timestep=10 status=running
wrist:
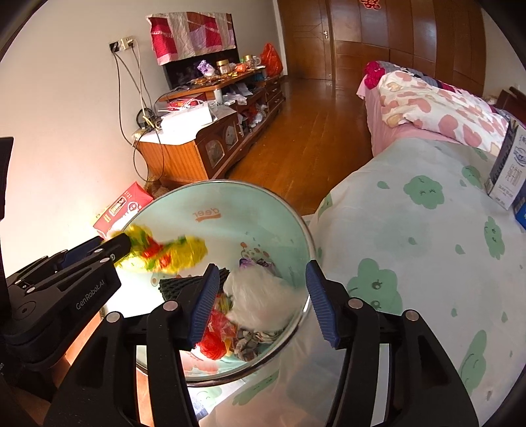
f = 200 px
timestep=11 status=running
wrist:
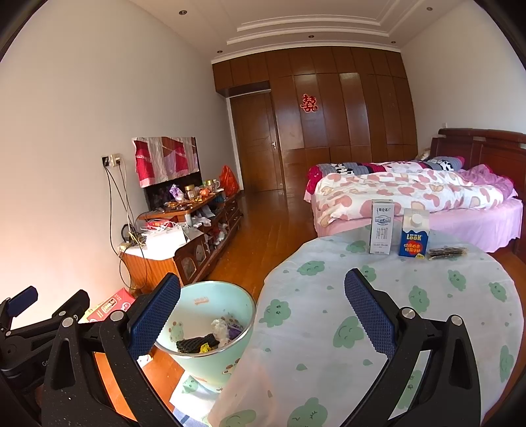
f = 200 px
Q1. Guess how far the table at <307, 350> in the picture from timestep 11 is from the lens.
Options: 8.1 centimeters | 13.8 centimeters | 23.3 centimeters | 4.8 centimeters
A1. 23.3 centimeters

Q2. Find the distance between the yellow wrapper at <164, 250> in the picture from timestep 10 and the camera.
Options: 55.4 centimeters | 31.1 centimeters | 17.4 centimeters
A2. 17.4 centimeters

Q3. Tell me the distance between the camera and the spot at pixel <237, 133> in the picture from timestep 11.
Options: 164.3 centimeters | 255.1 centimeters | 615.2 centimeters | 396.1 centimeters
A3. 396.1 centimeters

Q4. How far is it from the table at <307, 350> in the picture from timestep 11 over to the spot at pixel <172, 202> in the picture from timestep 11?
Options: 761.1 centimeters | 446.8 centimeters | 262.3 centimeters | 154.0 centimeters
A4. 154.0 centimeters

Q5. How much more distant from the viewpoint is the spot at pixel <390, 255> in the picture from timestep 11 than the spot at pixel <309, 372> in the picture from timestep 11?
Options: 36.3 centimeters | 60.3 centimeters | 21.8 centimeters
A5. 21.8 centimeters

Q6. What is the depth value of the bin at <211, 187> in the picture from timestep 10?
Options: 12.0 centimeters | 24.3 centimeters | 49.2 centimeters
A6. 24.3 centimeters

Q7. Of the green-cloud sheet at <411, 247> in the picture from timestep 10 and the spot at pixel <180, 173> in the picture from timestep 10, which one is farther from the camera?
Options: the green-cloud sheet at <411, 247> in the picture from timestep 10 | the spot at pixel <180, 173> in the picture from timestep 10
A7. the spot at pixel <180, 173> in the picture from timestep 10

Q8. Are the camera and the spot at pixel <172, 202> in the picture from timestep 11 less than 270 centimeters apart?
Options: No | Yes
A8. Yes

